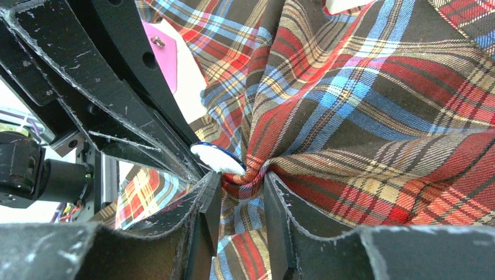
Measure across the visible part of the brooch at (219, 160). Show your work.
Real span ~ 3.5 cm
Endpoints: (191, 146), (245, 173)
Span in pixels = sqrt((245 - 191)**2 + (173 - 146)**2) = 60 px
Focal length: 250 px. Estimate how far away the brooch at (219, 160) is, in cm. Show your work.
Depth = focal length * real span / span in pixels = 250 * 3.5 / 60 = 14.6 cm
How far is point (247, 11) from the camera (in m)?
0.293
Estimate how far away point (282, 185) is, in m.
0.116
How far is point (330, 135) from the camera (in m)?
0.146
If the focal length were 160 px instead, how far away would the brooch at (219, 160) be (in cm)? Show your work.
Depth = focal length * real span / span in pixels = 160 * 3.5 / 60 = 9.3 cm
